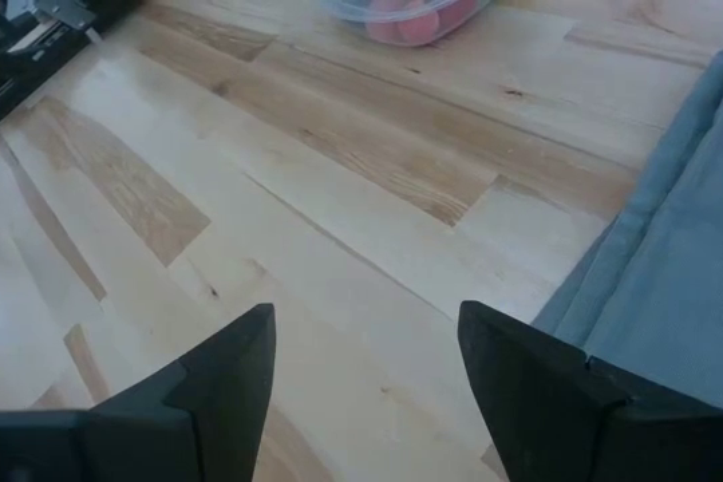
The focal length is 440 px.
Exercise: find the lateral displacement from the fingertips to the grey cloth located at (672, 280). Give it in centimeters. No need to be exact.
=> Right: 14 cm
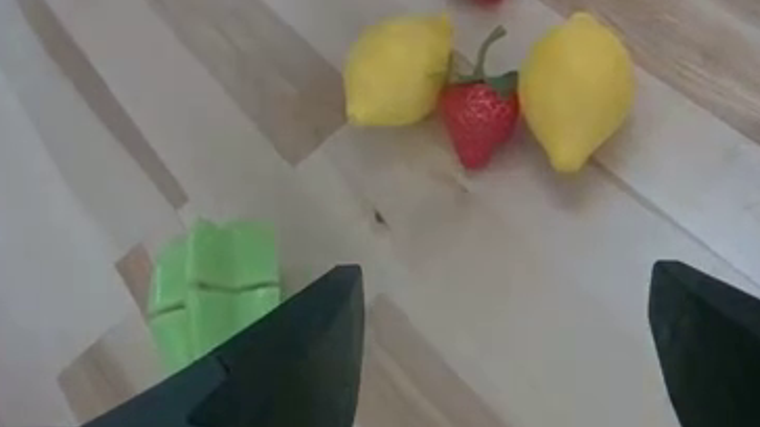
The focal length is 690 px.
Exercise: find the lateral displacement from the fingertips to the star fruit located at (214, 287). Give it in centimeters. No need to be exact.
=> Left: 9 cm
